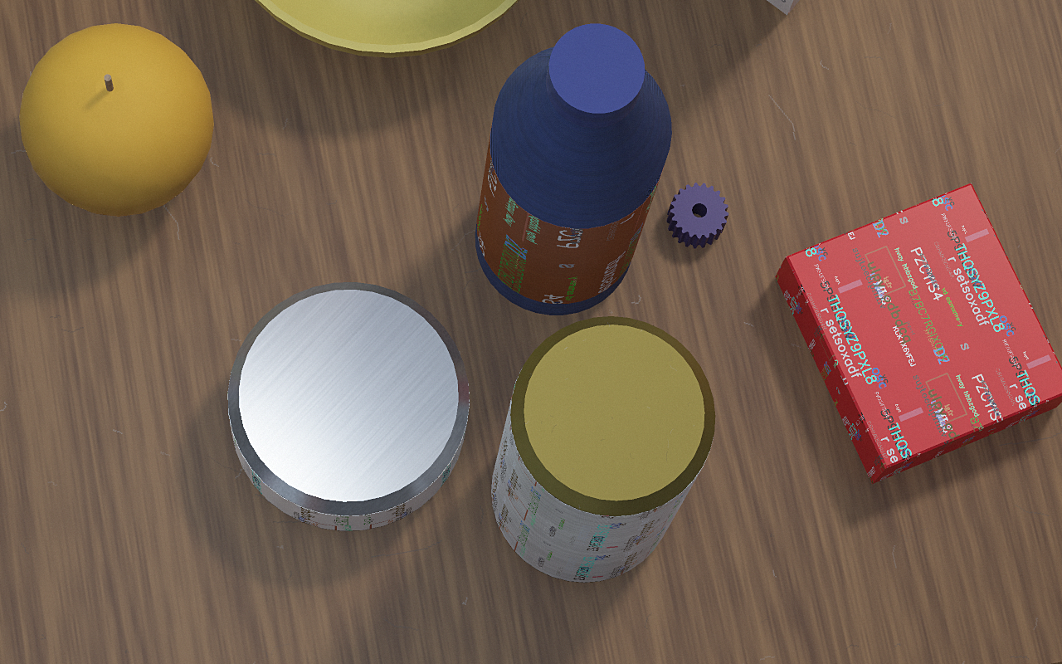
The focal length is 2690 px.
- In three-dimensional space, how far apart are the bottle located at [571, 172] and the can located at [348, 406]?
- 13.3 cm.
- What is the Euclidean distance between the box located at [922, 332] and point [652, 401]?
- 15.5 cm.
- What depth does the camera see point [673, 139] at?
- 101.7 cm.
